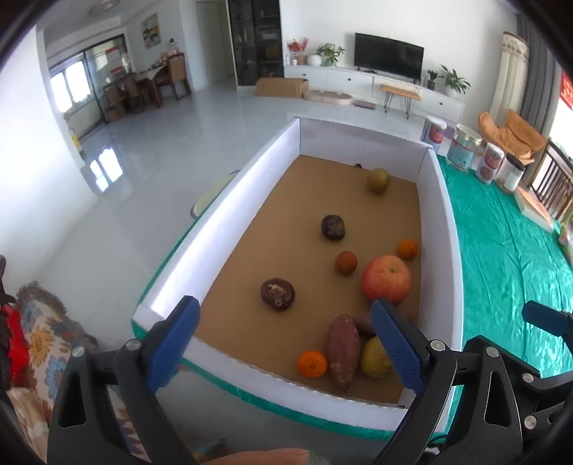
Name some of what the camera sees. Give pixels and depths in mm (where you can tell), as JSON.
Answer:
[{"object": "patterned cushion", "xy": [39, 343]}, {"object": "big red apple", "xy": [386, 279], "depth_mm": 239}, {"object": "shallow white-walled box", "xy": [222, 218], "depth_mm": 276}, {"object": "yellow-green fruit", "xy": [374, 358], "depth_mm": 191}]

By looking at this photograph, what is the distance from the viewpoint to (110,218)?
126.4cm

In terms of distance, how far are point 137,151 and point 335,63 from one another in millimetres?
2619

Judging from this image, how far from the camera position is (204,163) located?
1570mm

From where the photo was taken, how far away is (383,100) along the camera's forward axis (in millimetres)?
2157

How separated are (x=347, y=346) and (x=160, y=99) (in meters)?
4.39

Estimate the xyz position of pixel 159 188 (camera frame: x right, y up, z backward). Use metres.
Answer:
(-0.925, 0.355, -1.426)

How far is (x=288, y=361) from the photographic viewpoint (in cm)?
23.2

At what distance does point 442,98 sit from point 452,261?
2.85 metres

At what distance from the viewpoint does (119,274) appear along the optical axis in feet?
3.23

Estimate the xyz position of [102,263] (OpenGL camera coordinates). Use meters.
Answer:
(-1.123, -0.167, -1.024)

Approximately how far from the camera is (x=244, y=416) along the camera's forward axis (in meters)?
0.57

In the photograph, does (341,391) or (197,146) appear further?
(197,146)

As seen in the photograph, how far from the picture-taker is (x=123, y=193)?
1438 millimetres

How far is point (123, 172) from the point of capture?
64.99 inches

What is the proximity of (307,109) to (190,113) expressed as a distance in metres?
1.53

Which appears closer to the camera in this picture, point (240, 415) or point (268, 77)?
point (240, 415)

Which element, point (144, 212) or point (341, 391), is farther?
point (144, 212)
